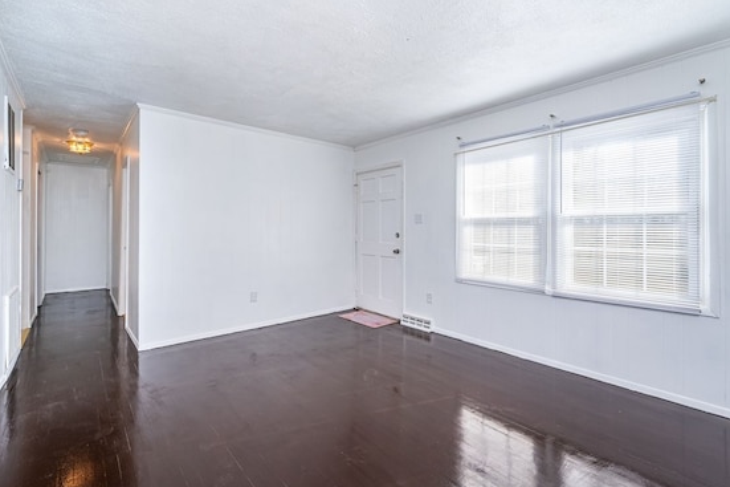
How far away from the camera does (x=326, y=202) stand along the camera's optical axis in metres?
5.46

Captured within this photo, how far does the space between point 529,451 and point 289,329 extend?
3073mm

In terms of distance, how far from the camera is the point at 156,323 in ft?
13.0

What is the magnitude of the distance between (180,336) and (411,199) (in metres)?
3.05

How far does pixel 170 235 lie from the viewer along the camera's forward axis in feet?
13.3

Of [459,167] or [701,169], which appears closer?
[701,169]

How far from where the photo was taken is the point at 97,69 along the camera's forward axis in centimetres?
291

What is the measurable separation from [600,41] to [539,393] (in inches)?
97.9

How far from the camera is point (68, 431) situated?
7.76 feet

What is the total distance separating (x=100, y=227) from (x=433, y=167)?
6.74 metres

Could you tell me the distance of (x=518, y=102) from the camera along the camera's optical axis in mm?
3626

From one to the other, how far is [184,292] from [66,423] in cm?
180

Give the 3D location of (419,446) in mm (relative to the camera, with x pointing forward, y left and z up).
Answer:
(2235, -308, -1143)

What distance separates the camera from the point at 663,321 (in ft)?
9.28

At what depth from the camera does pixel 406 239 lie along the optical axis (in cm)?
494

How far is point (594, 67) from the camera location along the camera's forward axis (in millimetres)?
2870

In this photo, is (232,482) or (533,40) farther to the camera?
(533,40)

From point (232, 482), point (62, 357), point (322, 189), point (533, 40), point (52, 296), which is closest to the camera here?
point (232, 482)

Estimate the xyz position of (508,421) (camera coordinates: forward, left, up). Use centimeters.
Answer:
(252, -92, -113)

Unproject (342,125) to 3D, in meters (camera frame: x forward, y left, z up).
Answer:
(4.53, 0.27, 1.41)

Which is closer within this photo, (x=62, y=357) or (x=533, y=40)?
(x=533, y=40)

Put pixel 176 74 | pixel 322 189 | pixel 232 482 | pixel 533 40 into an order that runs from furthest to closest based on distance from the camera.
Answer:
pixel 322 189, pixel 176 74, pixel 533 40, pixel 232 482

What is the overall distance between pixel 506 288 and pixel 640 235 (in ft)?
4.06
